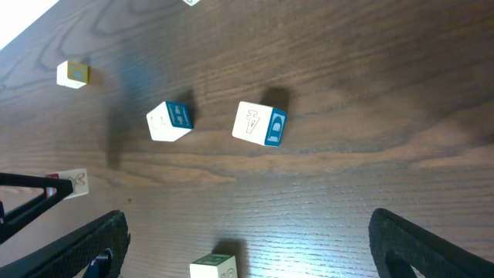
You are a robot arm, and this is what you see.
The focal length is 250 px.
Q: If the cube located at (168, 118) were spun around to face directly away from the block located at (259, 120), which side of the picture would it be facing, left or right?
A: left
Q: Coming at the cube located at (168, 118) from the same side as the block located at (259, 120): is that the right or left in the camera image?
A: right
